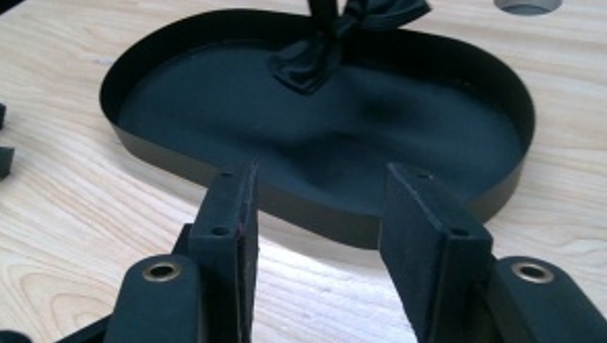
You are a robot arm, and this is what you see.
Of the crumpled knot at (333, 38) and the spot at (178, 9), the one sitting further away is the spot at (178, 9).
Of the spot at (368, 174) and the spot at (48, 44), the one in front from the camera's view is the spot at (368, 174).
The spot at (275, 67) is at a depth of two hundred sixty-one millimetres.
From where the picture was taken, the spot at (605, 151) is about two hundred fifty-four millimetres away.
